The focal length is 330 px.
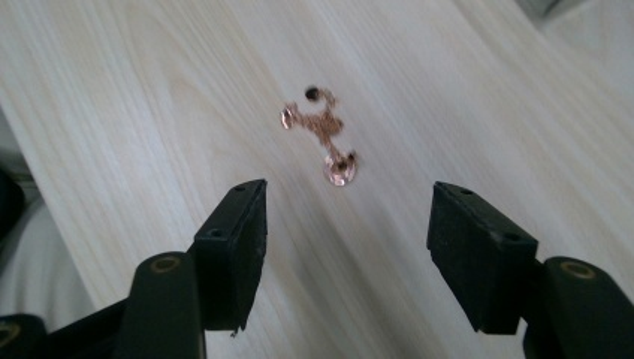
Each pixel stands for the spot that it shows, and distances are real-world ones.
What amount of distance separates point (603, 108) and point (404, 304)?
117 mm

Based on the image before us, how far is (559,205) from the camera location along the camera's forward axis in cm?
12.9

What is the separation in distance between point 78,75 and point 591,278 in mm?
187

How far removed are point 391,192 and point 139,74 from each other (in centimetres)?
11.9

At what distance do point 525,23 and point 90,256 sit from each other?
20.8 cm

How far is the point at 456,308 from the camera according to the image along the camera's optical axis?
0.407 feet

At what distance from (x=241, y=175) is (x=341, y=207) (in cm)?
4.3

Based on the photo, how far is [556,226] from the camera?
0.419ft

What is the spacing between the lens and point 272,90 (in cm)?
13.9

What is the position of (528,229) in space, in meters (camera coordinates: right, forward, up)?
(0.084, 0.128, -0.020)

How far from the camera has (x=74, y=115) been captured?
0.138m

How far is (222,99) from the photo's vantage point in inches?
5.45

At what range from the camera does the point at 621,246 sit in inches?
4.96

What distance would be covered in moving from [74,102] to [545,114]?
0.658 feet

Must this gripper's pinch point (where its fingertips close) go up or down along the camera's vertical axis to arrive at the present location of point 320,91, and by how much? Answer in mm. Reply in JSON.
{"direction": "up", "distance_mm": 44}

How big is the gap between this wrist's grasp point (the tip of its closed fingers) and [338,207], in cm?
1.9

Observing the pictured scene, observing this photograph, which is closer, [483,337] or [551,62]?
[483,337]

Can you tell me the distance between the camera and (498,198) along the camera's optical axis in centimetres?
13.0

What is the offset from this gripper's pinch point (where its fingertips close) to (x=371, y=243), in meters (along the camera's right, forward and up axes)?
(0.013, 0.016, -0.019)

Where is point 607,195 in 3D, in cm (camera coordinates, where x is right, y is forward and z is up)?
(11.7, 12.9, -0.6)

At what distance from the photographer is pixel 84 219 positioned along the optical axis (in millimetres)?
131

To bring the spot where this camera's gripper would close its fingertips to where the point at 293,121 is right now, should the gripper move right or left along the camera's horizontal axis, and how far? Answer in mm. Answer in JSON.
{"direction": "left", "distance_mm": 18}

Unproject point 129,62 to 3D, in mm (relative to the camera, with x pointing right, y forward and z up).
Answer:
(-82, 142, 51)
